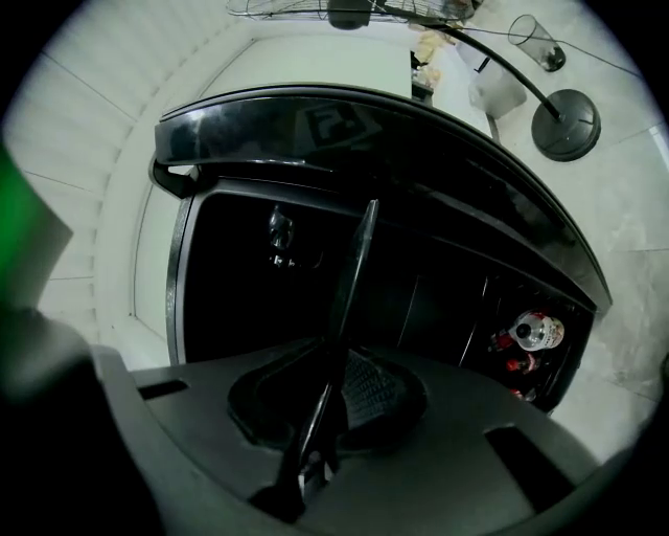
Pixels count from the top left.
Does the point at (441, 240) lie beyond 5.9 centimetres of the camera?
Yes.
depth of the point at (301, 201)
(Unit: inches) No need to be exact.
4
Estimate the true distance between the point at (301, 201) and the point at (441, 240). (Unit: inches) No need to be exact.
5
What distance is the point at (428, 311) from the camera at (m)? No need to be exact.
0.37
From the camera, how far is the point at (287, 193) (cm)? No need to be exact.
11
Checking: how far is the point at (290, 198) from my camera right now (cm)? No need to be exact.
11
